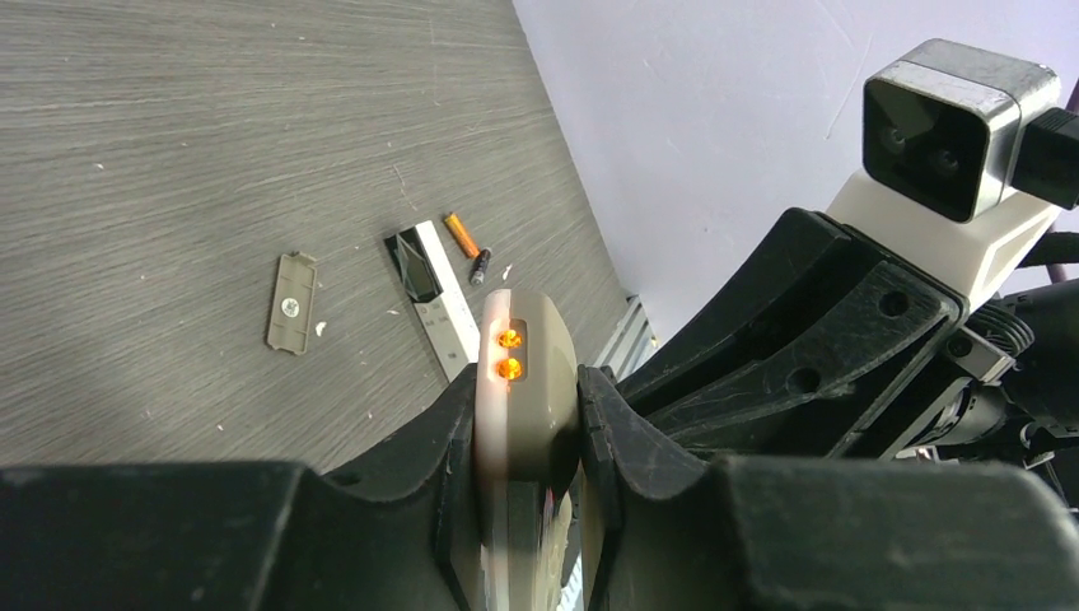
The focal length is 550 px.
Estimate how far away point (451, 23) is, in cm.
56.0
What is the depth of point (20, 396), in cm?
20.5
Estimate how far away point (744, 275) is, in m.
0.19
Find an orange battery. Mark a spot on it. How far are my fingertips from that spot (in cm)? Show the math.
Where the fingertips would meet: pixel (527, 375), depth ≈ 14.9 cm
Orange battery: pixel (454, 225), depth ≈ 46.4 cm
Forward = object depth - fingertip depth = 46.4 - 14.9 = 31.5 cm
Right of the fingertips ≈ -6.8 cm
Down from the fingertips ≈ -8.7 cm
Total distance = √(forward² + right² + down²) = √(31.5² + (-6.8)² + (-8.7)²) = 33.4 cm
